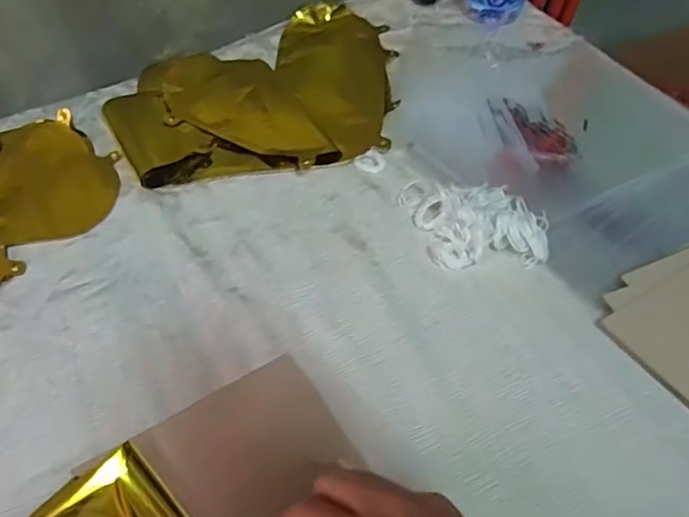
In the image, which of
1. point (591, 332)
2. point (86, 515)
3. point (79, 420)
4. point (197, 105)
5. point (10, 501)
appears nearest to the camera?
point (86, 515)

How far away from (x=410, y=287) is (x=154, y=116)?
0.304m

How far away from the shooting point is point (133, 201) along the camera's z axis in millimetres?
508

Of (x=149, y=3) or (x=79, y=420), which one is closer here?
(x=79, y=420)

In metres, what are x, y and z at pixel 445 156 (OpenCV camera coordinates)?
(0.092, -0.095, 0.562)

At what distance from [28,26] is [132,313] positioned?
0.304 m

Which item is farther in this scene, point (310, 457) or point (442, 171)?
point (442, 171)

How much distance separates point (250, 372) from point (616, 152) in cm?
37.9

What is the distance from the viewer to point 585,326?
0.454 meters

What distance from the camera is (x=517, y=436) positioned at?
39.8 cm

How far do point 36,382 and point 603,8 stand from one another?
111.3cm

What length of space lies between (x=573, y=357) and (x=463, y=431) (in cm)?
10.2

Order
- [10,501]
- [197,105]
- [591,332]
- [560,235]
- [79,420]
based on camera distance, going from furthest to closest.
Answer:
[197,105] → [560,235] → [591,332] → [79,420] → [10,501]

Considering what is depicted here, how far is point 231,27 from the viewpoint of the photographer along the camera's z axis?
26.07 inches

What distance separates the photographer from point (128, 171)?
0.530 m

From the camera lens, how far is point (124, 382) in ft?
1.342

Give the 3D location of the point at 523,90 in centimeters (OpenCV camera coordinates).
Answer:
(17.3, -16.4, 60.1)

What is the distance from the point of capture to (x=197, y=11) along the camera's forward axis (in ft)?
2.059

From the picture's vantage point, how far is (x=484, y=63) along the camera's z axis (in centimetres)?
61.2

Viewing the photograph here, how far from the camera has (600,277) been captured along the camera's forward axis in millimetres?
479

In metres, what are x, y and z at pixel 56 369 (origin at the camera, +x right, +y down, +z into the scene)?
(-0.211, 0.082, 0.411)

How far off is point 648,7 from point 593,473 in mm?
1006

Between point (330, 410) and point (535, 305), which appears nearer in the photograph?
point (330, 410)
